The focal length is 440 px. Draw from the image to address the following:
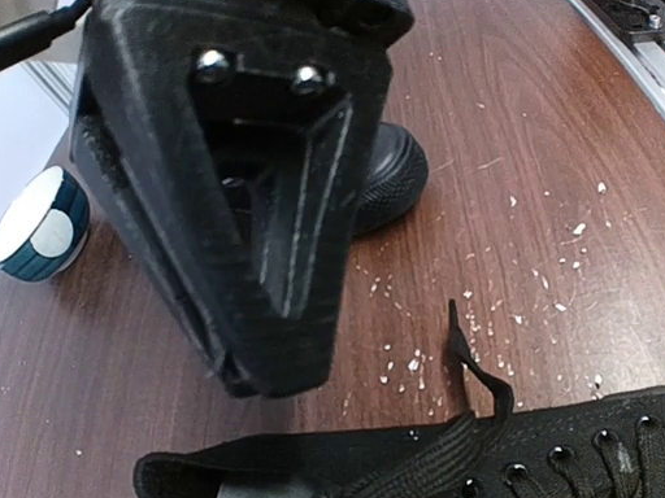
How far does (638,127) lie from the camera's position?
226 millimetres

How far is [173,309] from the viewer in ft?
0.30

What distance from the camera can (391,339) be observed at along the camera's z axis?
0.688 feet

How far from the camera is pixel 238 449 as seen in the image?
0.498 ft

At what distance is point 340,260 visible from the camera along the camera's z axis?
0.10 metres

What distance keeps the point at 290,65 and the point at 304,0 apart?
0.02 m

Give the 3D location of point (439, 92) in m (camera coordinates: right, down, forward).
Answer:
(0.079, -0.118, 0.307)

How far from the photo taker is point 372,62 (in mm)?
98

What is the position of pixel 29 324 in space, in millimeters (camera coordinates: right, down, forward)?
(-292, 67, 346)

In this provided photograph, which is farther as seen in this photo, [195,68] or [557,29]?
[557,29]

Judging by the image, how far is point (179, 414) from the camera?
0.752 ft

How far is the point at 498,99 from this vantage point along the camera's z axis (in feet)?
0.92

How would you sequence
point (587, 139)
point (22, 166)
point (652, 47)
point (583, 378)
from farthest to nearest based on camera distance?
point (22, 166) → point (652, 47) → point (587, 139) → point (583, 378)

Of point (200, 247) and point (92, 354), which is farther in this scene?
point (92, 354)

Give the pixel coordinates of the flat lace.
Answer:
[426, 459]

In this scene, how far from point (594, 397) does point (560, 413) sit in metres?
0.05

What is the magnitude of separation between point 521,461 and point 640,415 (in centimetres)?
4.5

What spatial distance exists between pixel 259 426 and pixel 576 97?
0.29 m
